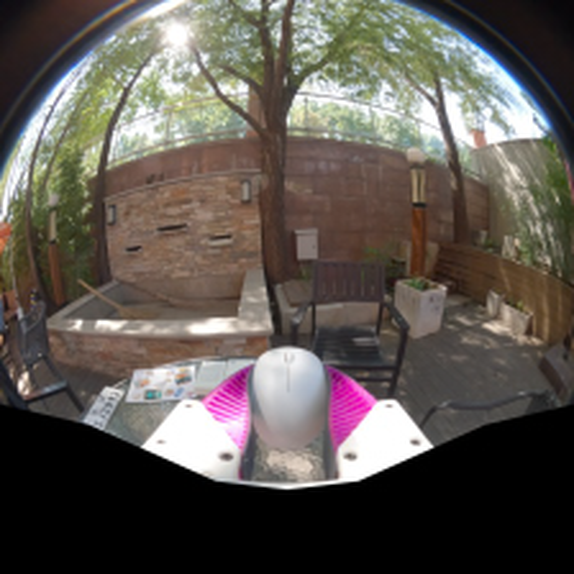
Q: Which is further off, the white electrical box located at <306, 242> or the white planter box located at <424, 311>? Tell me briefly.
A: The white electrical box.
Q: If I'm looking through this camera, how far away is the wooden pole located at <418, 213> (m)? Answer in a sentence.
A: That's 2.180 m.
